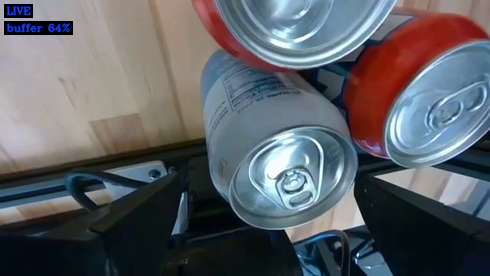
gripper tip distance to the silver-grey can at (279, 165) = 0.7 inches.
